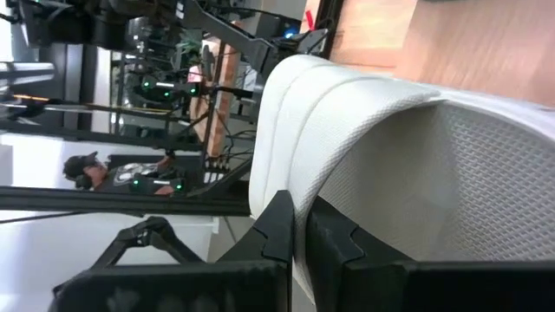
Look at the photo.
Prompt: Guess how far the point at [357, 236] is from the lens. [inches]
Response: 2.7 in

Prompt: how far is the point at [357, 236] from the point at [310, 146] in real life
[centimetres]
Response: 3.6 cm

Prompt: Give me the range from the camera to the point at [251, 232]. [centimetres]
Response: 7.2 cm

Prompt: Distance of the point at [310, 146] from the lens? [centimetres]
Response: 9.6 cm

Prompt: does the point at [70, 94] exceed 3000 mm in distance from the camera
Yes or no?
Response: yes

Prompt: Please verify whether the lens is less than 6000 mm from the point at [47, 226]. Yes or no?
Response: yes

